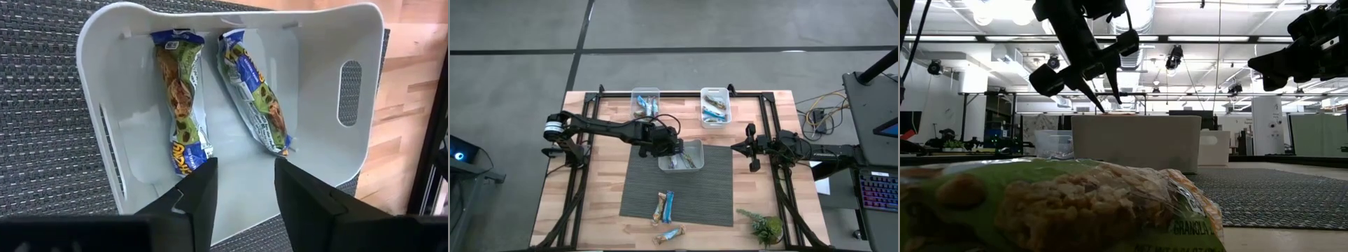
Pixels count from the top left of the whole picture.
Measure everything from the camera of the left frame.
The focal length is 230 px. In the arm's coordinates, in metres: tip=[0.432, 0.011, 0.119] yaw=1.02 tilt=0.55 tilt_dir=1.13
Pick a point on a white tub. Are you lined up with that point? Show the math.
White tub: pixel (336, 161)
Where the gripper would land: (188, 130)
Error right in the image ≈ 0.125 m
Error up in the image ≈ -0.039 m
Image right, in the arm's axes = (cos(yaw), sin(yaw)) = (cos(1.02), sin(1.02)) = (0.523, 0.852)
Image up, in the arm's axes = (-sin(yaw), cos(yaw)) = (-0.852, 0.523)
Move = error right · image right + error up · image up = 0.125 · (0.523, 0.852) + (-0.039) · (-0.852, 0.523) = (0.099, 0.086) m
Target = tip + move = (0.432, 0.011) + (0.099, 0.086) = (0.531, 0.097) m
Distance to move = √(0.099² + 0.086²) = 0.131 m
Lined up (within 0.02 m)? 0.131 ≥ 0.02, so no
